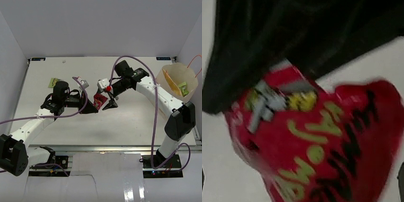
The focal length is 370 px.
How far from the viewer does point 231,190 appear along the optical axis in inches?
13.66

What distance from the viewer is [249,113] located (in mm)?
137

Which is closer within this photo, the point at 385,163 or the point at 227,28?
the point at 385,163

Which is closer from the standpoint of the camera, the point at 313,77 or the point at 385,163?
the point at 385,163

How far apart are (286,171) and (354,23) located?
0.189 feet

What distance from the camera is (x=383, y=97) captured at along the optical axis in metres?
0.12

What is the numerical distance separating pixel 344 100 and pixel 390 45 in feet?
1.01

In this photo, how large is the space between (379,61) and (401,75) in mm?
29

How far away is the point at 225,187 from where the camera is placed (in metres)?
0.35

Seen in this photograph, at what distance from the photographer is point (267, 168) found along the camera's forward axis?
0.14 meters

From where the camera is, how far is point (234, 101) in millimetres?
147

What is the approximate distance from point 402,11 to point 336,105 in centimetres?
4.0

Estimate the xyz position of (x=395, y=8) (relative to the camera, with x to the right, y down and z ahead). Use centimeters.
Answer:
(3.1, -3.1, 12.7)

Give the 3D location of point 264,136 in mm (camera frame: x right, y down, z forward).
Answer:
(-13, 13, 132)

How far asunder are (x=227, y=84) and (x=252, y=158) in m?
0.03

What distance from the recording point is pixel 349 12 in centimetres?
13.4

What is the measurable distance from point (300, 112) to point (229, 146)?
0.24 meters

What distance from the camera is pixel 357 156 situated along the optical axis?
121 millimetres

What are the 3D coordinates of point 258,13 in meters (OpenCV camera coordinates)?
(-0.016, -0.032, 0.139)

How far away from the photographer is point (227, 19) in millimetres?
155

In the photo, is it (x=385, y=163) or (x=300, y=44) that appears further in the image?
(x=300, y=44)
